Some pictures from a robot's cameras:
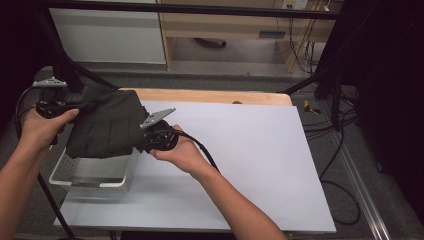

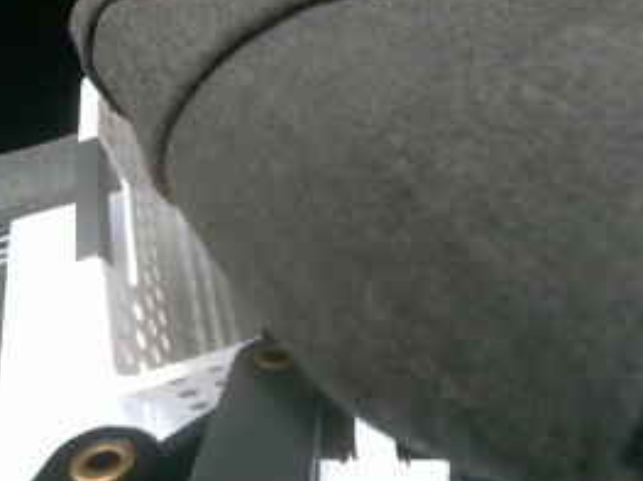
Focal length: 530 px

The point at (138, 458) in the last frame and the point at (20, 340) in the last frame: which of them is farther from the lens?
the point at (20, 340) in the last frame
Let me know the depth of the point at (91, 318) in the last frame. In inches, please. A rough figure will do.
approx. 8 inches
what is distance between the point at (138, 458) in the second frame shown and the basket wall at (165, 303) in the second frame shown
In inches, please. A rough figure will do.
approx. 9 inches
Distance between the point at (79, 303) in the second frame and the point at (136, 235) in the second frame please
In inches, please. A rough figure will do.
approx. 3 inches
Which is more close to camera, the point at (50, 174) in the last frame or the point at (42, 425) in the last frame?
the point at (42, 425) in the last frame
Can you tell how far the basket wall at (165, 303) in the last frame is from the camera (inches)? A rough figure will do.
approx. 11 inches
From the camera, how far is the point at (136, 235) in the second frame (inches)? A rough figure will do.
approx. 11 inches
